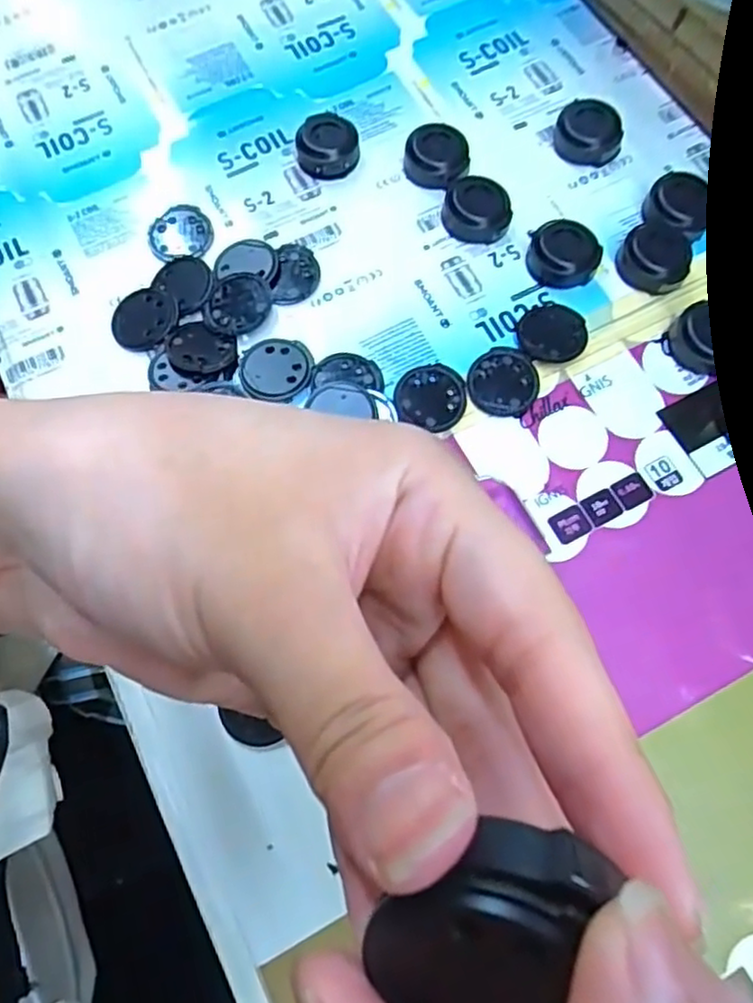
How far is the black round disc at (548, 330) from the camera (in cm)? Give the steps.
Edges: (516, 333), (588, 333)
Physical span ≈ 3.1 cm
Apparent span = 588 − 516 = 72 px
Focal length ≈ 680 px
Distance = focal length × physical span ÷ apparent span = 680 × 3.1 ÷ 72 = 29.3 cm
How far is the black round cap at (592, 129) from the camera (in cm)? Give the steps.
Edges: (553, 134), (623, 134)
Physical span ≈ 3.3 cm
Apparent span = 623 − 553 = 70 px
Distance = focal length × physical span ÷ apparent span = 680 × 3.3 ÷ 70 = 32.1 cm
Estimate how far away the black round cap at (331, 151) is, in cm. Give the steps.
Edges: (327, 112), (327, 181)
Physical span ≈ 3.3 cm
Apparent span = 181 − 112 = 69 px
Distance = focal length × physical span ÷ apparent span = 680 × 3.3 ÷ 69 = 32.5 cm
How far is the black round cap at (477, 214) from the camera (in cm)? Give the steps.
Edges: (441, 211), (512, 211)
Physical span ≈ 3.2 cm
Apparent span = 512 − 441 = 71 px
Distance = focal length × physical span ÷ apparent span = 680 × 3.2 ÷ 71 = 30.6 cm
